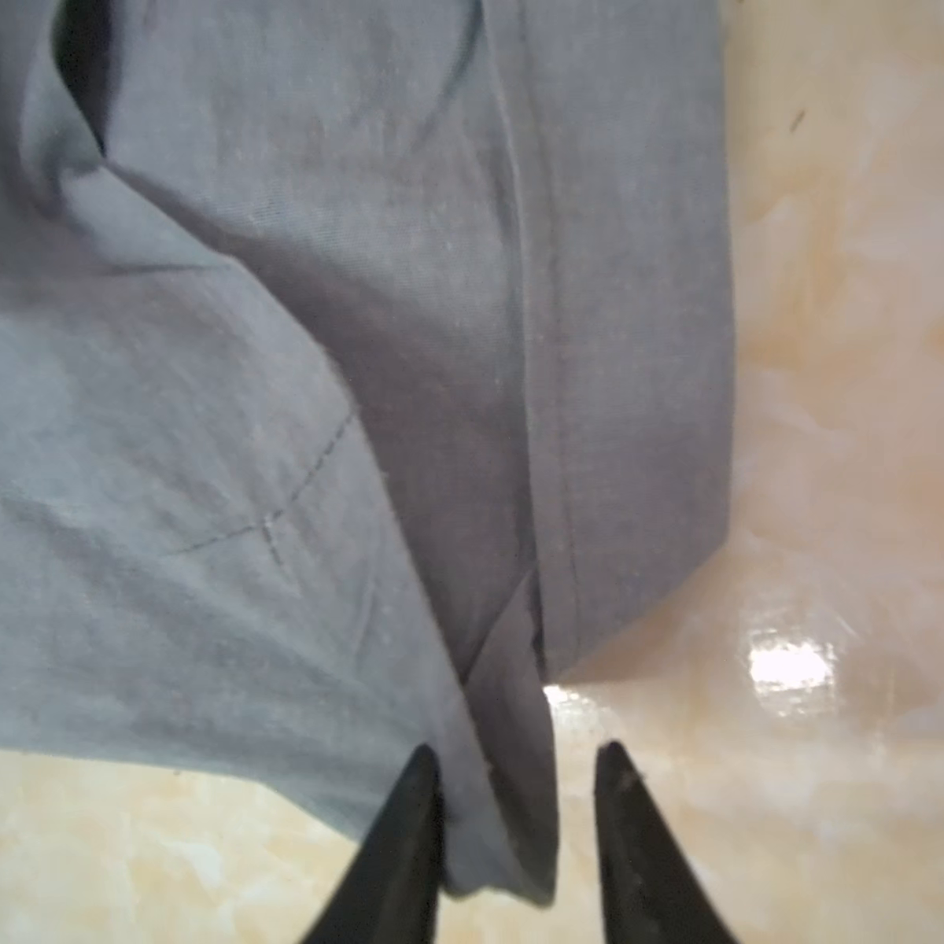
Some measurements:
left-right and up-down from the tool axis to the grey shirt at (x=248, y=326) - 0.051 m left / 0.065 m up
